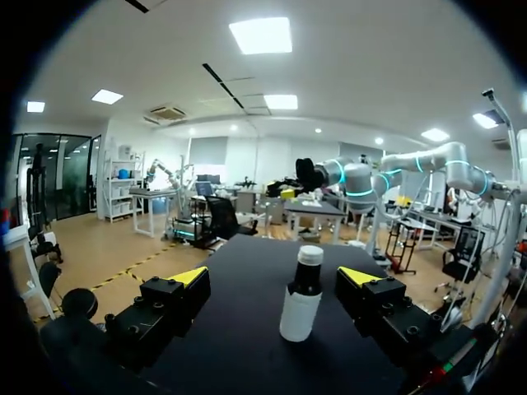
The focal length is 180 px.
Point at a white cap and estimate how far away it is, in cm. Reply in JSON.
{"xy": [310, 254], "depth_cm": 24.9}
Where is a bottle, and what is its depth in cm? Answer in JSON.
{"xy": [305, 291], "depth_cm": 24.2}
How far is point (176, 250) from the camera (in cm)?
228.1
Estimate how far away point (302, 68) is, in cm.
162.9
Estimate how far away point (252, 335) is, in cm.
28.5
